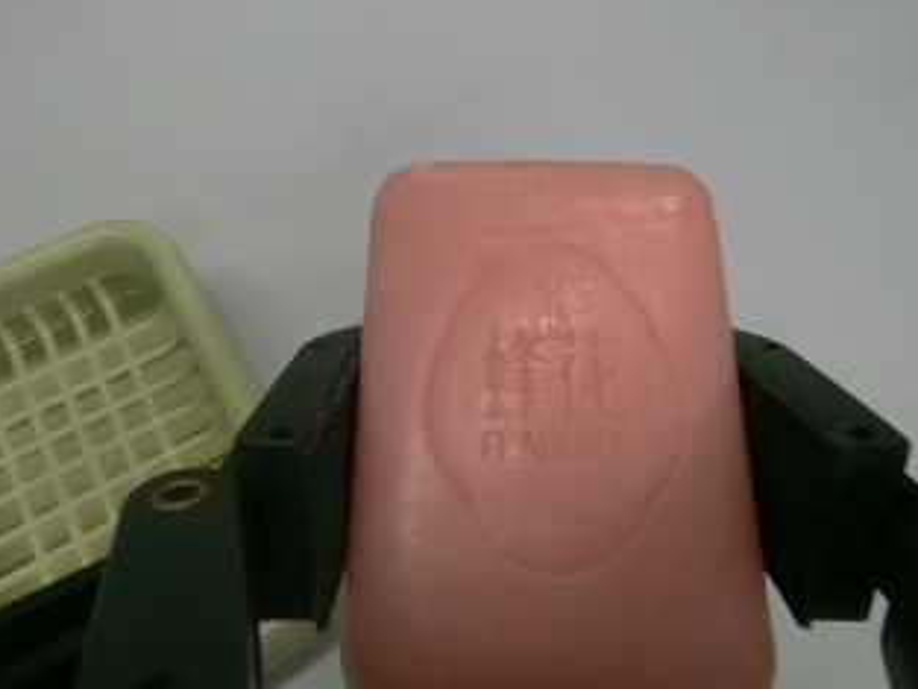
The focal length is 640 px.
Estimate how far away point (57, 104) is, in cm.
23.2
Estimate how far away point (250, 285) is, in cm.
20.3
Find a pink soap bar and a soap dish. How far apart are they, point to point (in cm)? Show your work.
Pink soap bar: pixel (558, 564), depth ~ 6.7 cm
Soap dish: pixel (51, 382), depth ~ 16.9 cm
Gap in the image plane ~ 12.2 cm
Depth gap = 16.9 - 6.7 = 10.2 cm
Distance = sqrt(gap in the image plane**2 + depth gap**2) = sqrt(12.2**2 + 10.2**2) = 15.9 cm
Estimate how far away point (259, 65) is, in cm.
24.5
